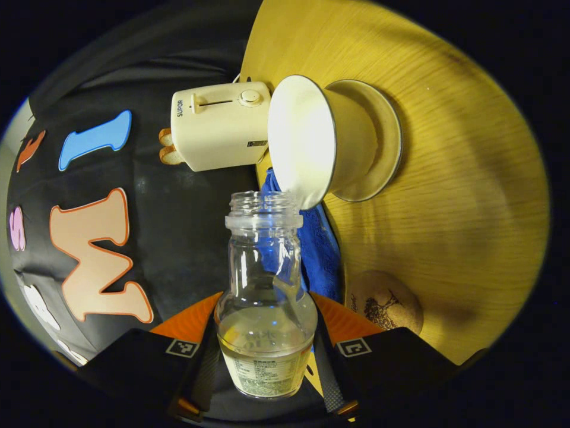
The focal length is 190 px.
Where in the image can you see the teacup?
(323, 139)

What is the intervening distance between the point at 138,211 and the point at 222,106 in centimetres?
32.7

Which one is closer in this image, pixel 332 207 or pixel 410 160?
pixel 410 160

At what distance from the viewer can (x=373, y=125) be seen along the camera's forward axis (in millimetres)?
113

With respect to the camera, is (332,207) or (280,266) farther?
(332,207)

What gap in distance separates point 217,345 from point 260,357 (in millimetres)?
26

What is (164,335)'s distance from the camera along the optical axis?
0.056m

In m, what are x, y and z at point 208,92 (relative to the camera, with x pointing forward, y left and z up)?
(0.204, 0.104, 0.201)

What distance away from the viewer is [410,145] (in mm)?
103

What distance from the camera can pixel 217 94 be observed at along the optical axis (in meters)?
0.209

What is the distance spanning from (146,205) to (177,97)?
29.1cm

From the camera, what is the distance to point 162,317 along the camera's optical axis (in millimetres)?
320

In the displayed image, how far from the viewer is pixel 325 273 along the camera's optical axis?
22.0cm

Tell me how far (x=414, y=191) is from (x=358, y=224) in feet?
0.238

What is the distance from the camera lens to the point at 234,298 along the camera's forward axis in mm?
88

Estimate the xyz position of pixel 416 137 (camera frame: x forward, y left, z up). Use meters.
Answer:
(0.096, -0.091, 0.059)

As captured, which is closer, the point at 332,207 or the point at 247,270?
the point at 247,270

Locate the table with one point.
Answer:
(458, 196)

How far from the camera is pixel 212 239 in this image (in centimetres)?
40.5
